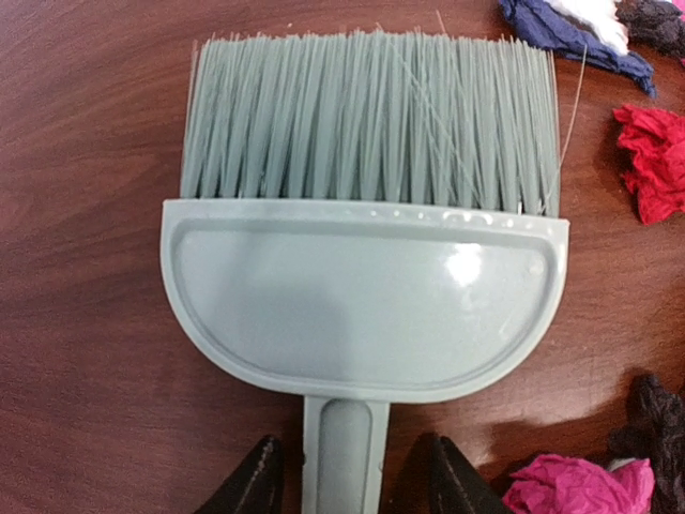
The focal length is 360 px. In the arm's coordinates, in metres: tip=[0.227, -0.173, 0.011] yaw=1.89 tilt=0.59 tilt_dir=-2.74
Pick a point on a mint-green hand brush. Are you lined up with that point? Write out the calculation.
Mint-green hand brush: pixel (365, 238)
Where the gripper would land: (355, 454)
Error right in the picture ≈ 0.003 m
Error up in the picture ≈ 0.060 m
Picture right, in the arm's axes = (cos(yaw), sin(yaw)) = (cos(1.89), sin(1.89)) = (-0.314, 0.949)
Picture up, in the arm's axes = (-sin(yaw), cos(yaw)) = (-0.949, -0.314)
Move = error right × picture right + error up × picture up = 0.003 × (-0.314, 0.949) + 0.060 × (-0.949, -0.314) = (-0.058, -0.016) m
Target = tip + move = (0.227, -0.173) + (-0.058, -0.016) = (0.169, -0.189) m
Length of the move = √((-0.058)² + (-0.016)²) = 0.060 m
Lined up (within 0.02 m)? 0.060 ≥ 0.02, so no
